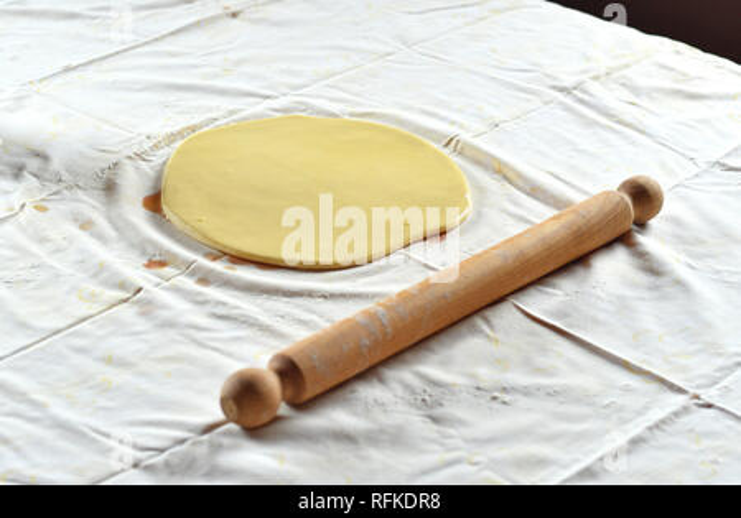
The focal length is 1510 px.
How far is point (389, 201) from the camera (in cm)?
136.1
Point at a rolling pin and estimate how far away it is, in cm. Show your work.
Pixel: (435, 305)
Edges: (224, 413), (659, 189)
Apparent size = √((659 − 224)² + (413 − 189)²) = 489 px
Physical size ≈ 38.4 cm
Distance from the camera = focal length × physical size / apparent size = 1510 × 38.4 / 489 = 118.6 cm
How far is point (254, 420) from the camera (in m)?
1.100
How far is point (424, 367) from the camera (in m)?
1.173
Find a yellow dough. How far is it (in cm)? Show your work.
Pixel: (318, 181)
Edges: (163, 188), (466, 191)
Apparent size = √((466 − 163)² + (191 − 188)²) = 303 px
Physical size ≈ 27.8 cm
Distance from the camera = focal length × physical size / apparent size = 1510 × 27.8 / 303 = 138.5 cm
